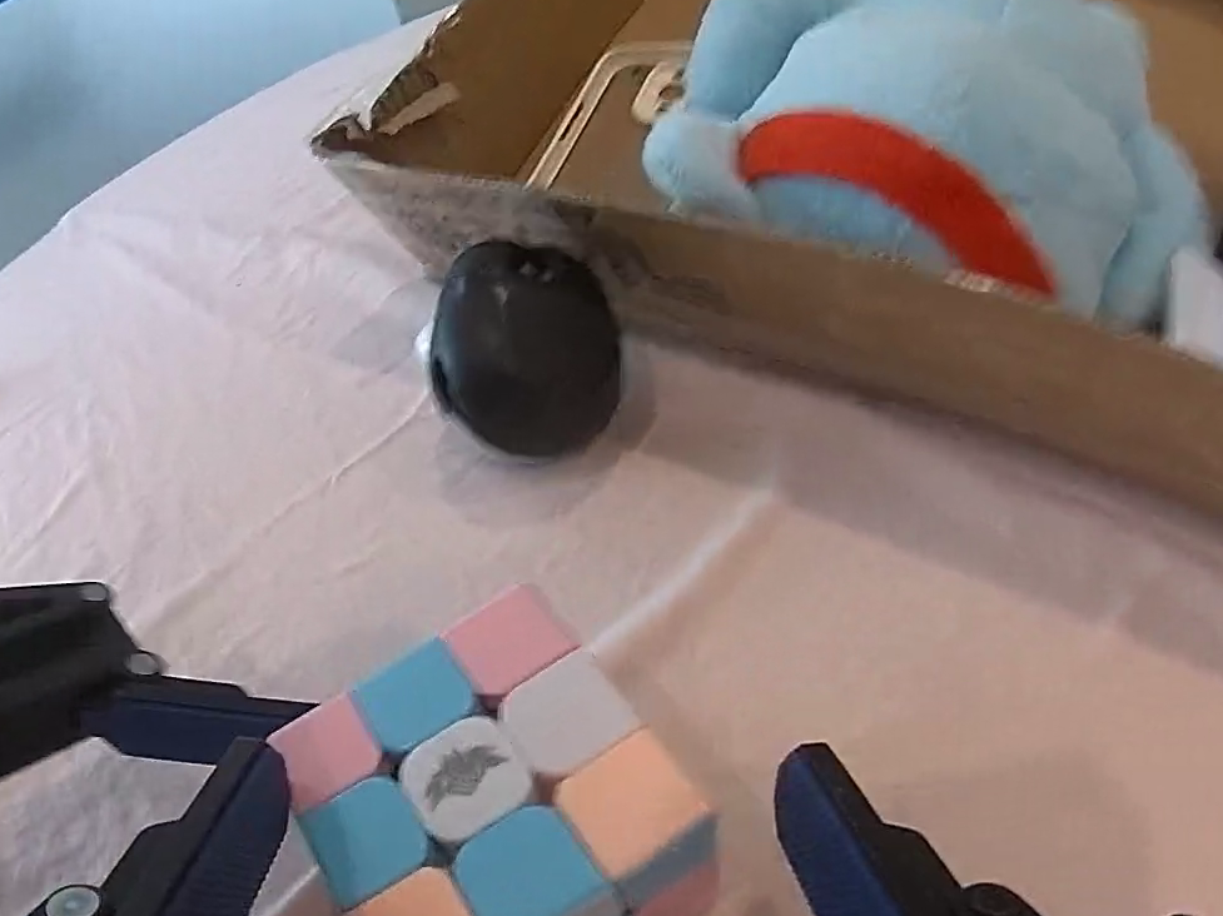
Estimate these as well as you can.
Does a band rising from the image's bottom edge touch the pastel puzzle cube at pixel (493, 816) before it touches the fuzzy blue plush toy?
yes

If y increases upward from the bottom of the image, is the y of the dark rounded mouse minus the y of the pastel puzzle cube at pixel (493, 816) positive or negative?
positive

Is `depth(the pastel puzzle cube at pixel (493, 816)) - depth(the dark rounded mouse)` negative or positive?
negative

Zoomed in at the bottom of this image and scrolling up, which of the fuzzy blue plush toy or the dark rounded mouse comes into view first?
the dark rounded mouse

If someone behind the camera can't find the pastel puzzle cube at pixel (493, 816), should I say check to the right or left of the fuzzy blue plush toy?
left

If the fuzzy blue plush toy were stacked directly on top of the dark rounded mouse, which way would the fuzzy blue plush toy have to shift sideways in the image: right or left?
left

